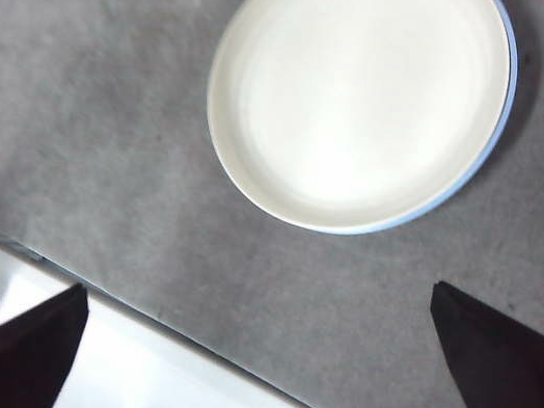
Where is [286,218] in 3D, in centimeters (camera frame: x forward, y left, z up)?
(32.2, -1.0, -1.0)

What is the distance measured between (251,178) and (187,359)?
159mm

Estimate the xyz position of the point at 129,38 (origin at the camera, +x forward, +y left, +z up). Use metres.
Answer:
(0.471, 0.146, 0.169)

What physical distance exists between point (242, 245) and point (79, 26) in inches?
13.30

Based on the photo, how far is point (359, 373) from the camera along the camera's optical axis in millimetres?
312

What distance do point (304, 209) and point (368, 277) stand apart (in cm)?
6.3

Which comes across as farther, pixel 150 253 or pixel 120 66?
pixel 120 66

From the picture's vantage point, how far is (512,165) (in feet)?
0.931

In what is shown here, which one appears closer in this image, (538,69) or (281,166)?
(538,69)

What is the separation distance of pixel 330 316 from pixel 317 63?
0.184m

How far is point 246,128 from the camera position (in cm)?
36.8

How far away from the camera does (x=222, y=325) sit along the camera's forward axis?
0.371m

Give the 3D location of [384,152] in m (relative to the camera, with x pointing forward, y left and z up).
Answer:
(0.317, -0.076, 0.035)

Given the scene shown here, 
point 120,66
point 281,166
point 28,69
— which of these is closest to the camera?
point 281,166

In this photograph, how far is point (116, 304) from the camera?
435mm

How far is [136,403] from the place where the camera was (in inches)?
15.93

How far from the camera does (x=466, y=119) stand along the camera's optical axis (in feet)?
0.959

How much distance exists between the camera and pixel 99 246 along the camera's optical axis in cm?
45.4

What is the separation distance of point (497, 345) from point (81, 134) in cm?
47.7

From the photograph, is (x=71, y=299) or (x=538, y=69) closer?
(x=71, y=299)

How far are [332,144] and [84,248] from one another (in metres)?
0.278

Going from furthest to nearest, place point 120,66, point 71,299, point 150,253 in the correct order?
point 120,66 → point 150,253 → point 71,299

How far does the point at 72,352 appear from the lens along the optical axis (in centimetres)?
11.5
